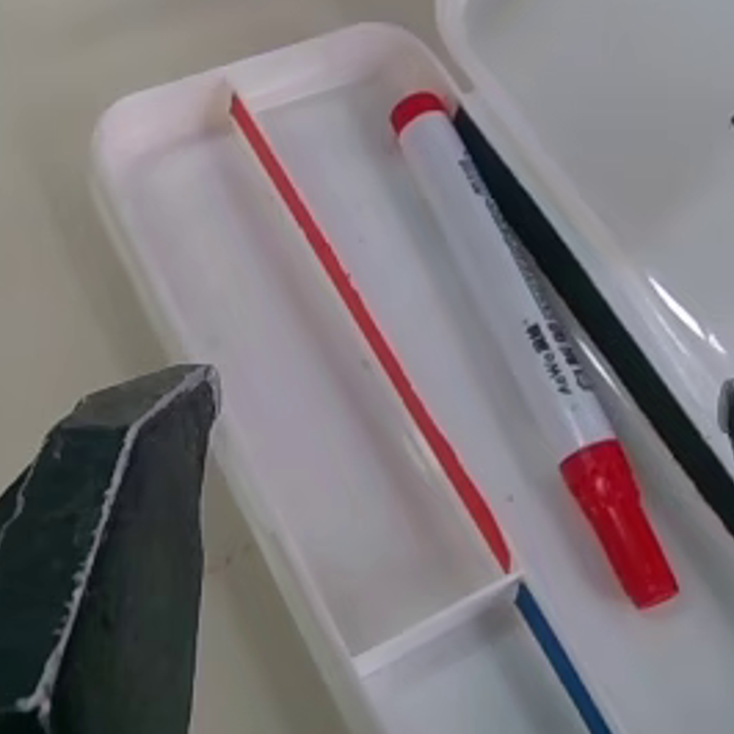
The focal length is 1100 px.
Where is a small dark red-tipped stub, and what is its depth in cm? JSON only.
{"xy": [418, 106], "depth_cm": 25.8}
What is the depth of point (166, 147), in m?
0.259
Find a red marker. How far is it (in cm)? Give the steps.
Pixel: (503, 285)
Edges: (407, 97), (662, 599)
Span in the image = sqrt((662 - 407)**2 + (599 - 97)**2) = 563 px
Real span ~ 12.6 cm
Depth = focal length * real span / span in the image = 1100 * 12.6 / 563 = 24.6 cm
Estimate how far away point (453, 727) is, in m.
0.198
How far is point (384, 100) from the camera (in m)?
0.266
